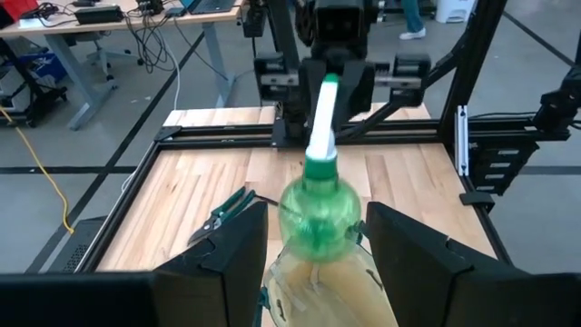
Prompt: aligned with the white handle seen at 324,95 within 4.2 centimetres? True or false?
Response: True.

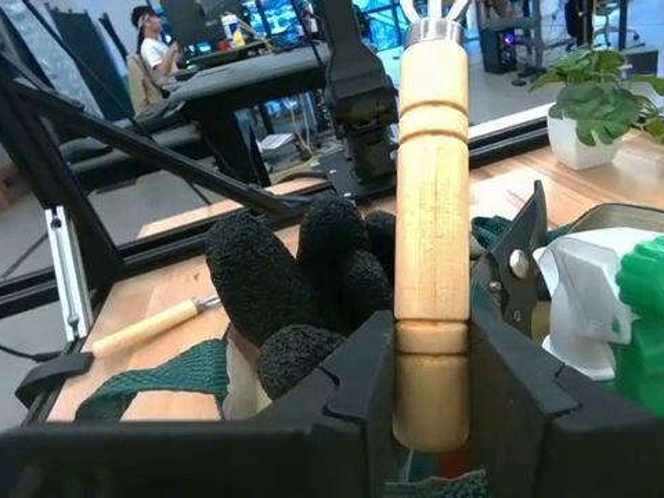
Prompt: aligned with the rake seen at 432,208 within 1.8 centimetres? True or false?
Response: False.

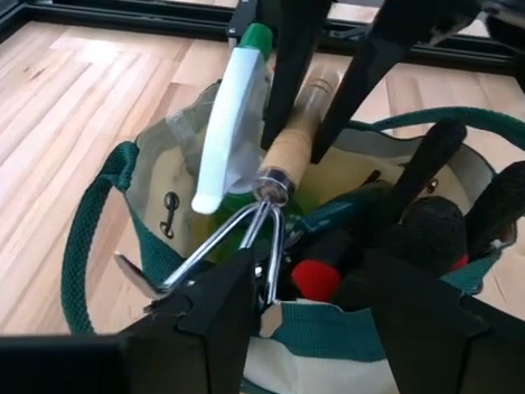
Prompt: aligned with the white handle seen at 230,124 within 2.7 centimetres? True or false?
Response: False.

